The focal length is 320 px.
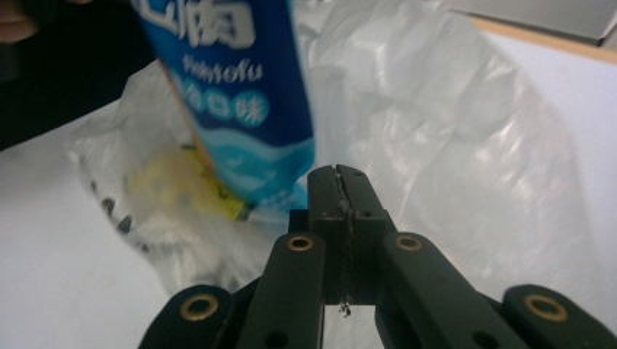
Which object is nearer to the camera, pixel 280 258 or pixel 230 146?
pixel 280 258

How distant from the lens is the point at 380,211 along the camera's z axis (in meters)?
0.082

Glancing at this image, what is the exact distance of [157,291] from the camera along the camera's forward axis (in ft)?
0.626

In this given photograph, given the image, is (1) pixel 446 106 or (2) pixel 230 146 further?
(1) pixel 446 106

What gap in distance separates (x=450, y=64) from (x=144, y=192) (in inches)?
11.39

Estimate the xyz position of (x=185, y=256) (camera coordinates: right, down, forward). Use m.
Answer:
(-0.079, 0.054, 0.204)

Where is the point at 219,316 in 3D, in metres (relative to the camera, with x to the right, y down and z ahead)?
(-0.015, 0.024, 0.053)

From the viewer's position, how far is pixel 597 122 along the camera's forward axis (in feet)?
0.759

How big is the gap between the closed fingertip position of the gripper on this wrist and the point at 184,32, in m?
0.083

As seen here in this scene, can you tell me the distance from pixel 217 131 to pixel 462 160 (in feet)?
0.545

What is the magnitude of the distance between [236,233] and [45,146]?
9.48 inches

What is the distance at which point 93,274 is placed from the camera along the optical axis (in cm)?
20.4

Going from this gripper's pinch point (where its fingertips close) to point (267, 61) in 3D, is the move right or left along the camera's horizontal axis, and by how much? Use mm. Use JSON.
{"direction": "left", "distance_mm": 24}

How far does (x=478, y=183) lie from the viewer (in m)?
0.208

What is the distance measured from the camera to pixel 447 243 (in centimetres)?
18.5

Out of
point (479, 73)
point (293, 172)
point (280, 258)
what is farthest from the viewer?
point (479, 73)

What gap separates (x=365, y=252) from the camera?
7.9 cm

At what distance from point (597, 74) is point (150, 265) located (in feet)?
1.247

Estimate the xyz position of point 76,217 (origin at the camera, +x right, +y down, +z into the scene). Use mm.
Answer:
(-177, 33, 239)

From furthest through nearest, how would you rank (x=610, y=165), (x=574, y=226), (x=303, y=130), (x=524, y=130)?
(x=524, y=130)
(x=610, y=165)
(x=574, y=226)
(x=303, y=130)

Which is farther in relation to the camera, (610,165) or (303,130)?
(610,165)

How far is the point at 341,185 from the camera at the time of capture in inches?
3.99

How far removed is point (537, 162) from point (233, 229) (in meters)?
0.212

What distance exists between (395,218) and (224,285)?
4.37 inches

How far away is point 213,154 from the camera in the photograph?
6.82 inches

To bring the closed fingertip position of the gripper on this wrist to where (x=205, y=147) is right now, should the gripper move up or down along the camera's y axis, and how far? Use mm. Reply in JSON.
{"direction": "up", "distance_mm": 21}

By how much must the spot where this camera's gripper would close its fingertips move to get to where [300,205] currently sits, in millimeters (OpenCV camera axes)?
(-13, 12, 69)
